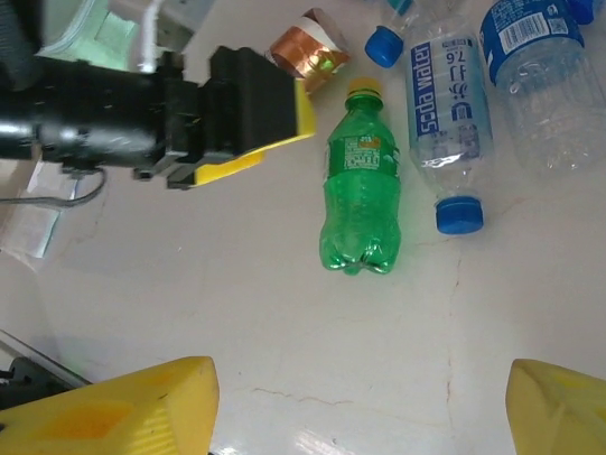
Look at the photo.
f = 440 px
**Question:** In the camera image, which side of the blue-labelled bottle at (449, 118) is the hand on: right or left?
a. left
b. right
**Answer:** a

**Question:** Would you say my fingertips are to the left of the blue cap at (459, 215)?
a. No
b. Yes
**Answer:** b

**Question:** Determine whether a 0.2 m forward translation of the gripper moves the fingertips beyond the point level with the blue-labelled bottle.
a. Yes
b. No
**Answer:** b

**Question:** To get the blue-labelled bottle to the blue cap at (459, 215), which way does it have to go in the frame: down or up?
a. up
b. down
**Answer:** b

